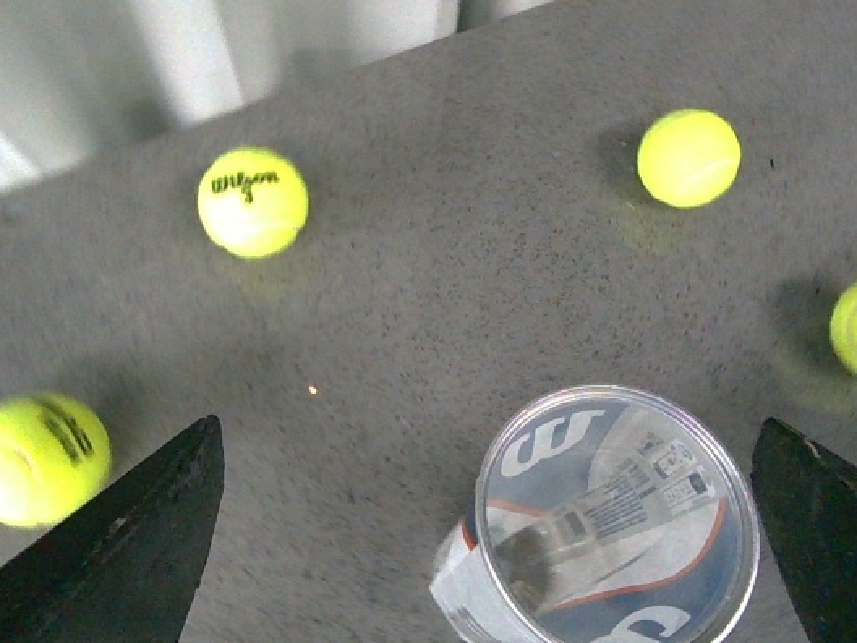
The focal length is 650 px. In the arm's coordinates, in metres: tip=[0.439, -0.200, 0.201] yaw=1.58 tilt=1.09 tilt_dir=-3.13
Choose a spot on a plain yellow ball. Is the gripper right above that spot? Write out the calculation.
Plain yellow ball: pixel (689, 154)
Going straight down, the gripper lands at: (425, 639)
Gap right in the picture ≈ 0.169 m
Gap up in the picture ≈ 0.283 m
Picture right, in the arm's axes = (cos(yaw), sin(yaw)) = (cos(1.58), sin(1.58)) = (-0.009, 1.000)
Picture up, in the arm's axes = (-sin(yaw), cos(yaw)) = (-1.000, -0.009)
Move = gap right × picture right + gap up × picture up = 0.169 × (-0.009, 1.000) + 0.283 × (-1.000, -0.009) = (-0.285, 0.166) m
New position = tip + move = (0.439, -0.200) + (-0.285, 0.166) = (0.154, -0.034) m
Distance to move = √((-0.285)² + 0.166²) = 0.330 m
Lined up (within 0.02 m)? 0.330 ≥ 0.02, so no
